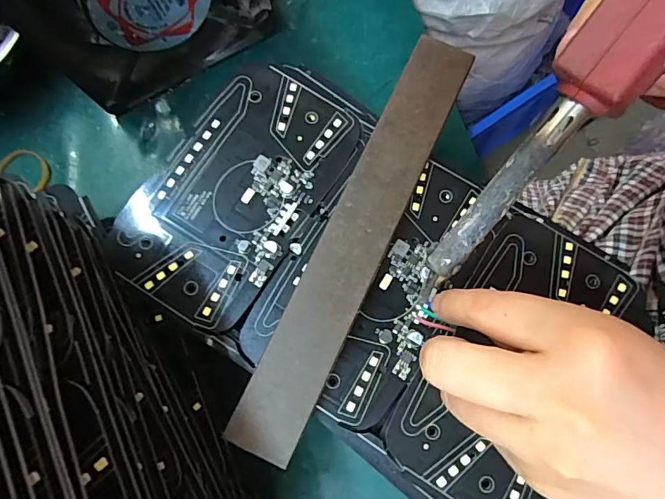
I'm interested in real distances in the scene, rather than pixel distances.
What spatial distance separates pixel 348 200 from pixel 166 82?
160 mm

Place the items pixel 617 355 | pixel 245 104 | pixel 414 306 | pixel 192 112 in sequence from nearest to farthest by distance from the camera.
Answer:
pixel 617 355 < pixel 414 306 < pixel 245 104 < pixel 192 112

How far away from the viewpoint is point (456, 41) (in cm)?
69.2

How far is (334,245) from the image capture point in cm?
20.2

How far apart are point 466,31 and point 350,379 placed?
0.64 m

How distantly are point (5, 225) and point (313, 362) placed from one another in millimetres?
124

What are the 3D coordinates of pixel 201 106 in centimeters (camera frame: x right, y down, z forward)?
(-8.2, -9.0, 28.6)

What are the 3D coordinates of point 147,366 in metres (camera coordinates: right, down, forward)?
(-0.087, 0.056, 0.216)

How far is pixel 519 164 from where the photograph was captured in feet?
0.55

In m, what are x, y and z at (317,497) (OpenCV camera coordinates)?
(-0.008, 0.131, 0.238)

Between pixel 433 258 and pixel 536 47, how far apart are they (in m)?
0.77

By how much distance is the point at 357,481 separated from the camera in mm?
237

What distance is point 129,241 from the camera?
0.22 meters

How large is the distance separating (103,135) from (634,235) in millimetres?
374

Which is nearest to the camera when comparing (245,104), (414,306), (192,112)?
(414,306)

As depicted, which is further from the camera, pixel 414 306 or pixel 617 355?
pixel 414 306

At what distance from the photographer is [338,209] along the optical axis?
205mm

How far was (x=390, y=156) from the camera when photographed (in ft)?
0.69

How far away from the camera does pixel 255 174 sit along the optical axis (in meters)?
0.23

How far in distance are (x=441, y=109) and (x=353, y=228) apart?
7.3 centimetres

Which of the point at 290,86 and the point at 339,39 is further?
the point at 339,39

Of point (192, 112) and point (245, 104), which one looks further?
point (192, 112)

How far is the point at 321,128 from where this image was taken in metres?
0.23
